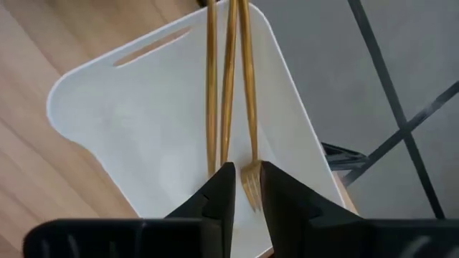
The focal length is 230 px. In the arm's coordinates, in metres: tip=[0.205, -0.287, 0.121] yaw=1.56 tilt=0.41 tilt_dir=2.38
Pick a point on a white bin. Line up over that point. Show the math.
White bin: at (143, 136)
Going straight down, the gripper lands at: (203, 140)
Error right in the picture: about -0.054 m
Error up in the picture: about 0.005 m
Picture right, in the arm's axes = (cos(yaw), sin(yaw)) = (cos(1.56), sin(1.56)) = (0.011, 1.000)
Picture up, in the arm's axes = (-sin(yaw), cos(yaw)) = (-1.000, 0.011)
Move = error right * picture right + error up * picture up = -0.054 * (0.011, 1.000) + 0.005 * (-1.000, 0.011) = (-0.006, -0.054) m
Goal = tip + move = (0.205, -0.287) + (-0.006, -0.054) = (0.199, -0.341) m
Length of the move = sqrt((-0.006)^2 + (-0.054)^2) = 0.054 m
Already lined up (within 0.02 m)? 0.054 >= 0.02, so no
